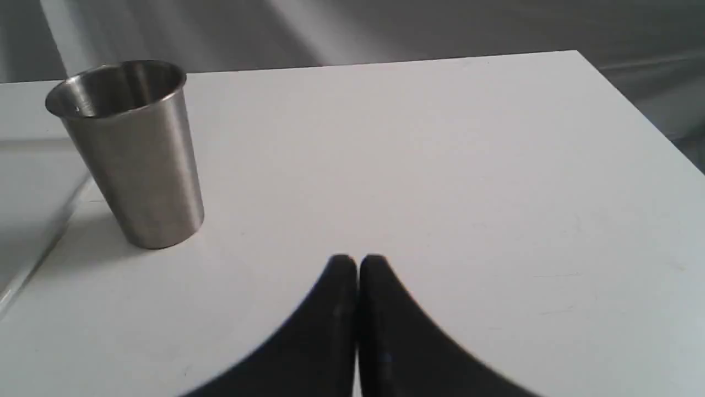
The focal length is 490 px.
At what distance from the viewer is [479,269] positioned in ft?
1.182

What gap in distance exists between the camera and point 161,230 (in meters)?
0.372

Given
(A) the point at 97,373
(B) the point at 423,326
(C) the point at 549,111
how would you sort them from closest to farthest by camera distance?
(B) the point at 423,326 < (A) the point at 97,373 < (C) the point at 549,111

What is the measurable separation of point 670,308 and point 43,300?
1.386 feet

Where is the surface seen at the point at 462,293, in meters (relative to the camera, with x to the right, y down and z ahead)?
(0.076, 0.074, 0.341)

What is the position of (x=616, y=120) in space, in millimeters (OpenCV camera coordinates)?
(290, -73, 546)

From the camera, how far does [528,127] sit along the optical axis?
538mm

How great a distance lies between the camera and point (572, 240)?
0.385 meters

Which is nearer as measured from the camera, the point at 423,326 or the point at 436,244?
the point at 423,326

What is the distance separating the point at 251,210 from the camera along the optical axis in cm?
42.0

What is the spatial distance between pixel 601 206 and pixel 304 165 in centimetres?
26.6

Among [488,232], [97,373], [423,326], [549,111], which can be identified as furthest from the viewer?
[549,111]

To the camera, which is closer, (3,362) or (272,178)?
(3,362)

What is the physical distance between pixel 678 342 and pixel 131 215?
0.374 m

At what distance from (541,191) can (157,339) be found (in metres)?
0.330

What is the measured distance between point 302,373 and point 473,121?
0.511 m

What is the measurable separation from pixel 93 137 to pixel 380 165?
252 mm

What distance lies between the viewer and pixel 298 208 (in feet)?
1.385

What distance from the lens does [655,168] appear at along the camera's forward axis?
0.466 m

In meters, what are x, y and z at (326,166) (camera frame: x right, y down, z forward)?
(-0.026, -0.019, 0.476)

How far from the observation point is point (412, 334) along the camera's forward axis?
0.263 ft

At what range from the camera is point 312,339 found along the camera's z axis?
78mm
